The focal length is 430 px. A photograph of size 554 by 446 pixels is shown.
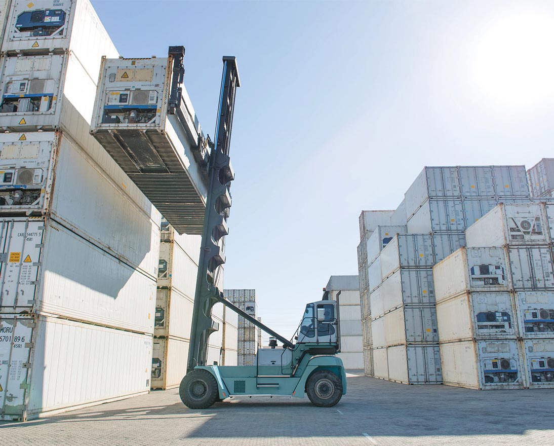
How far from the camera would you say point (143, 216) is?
16.1 m

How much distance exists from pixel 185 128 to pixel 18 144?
417 centimetres

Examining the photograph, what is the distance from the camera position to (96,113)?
1084 cm

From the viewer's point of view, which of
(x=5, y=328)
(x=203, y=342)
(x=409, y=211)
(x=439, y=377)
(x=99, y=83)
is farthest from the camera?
(x=409, y=211)

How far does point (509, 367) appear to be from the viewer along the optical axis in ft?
55.7

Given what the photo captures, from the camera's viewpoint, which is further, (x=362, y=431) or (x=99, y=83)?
(x=99, y=83)

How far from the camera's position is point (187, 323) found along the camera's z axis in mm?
22625

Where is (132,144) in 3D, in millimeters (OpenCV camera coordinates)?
(-3734, -2020, 11219)

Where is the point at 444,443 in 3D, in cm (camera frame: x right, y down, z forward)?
(260, 341, 674)

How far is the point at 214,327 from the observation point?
13516 mm

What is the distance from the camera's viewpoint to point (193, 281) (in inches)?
927

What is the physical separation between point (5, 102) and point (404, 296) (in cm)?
1863

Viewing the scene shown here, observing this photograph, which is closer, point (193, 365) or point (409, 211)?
point (193, 365)

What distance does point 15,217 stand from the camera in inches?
397

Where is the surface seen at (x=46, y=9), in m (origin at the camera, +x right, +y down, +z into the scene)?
(-6.14, -5.68, 11.59)

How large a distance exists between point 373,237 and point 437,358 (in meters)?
10.1

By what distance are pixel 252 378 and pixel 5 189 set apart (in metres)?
8.03

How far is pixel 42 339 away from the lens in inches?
376

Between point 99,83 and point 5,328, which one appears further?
point 99,83

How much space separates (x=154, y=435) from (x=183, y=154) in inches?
286

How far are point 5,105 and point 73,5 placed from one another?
3.21 metres

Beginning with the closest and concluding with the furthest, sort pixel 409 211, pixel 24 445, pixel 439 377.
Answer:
pixel 24 445
pixel 439 377
pixel 409 211

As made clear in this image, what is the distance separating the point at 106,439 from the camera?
7.31 metres
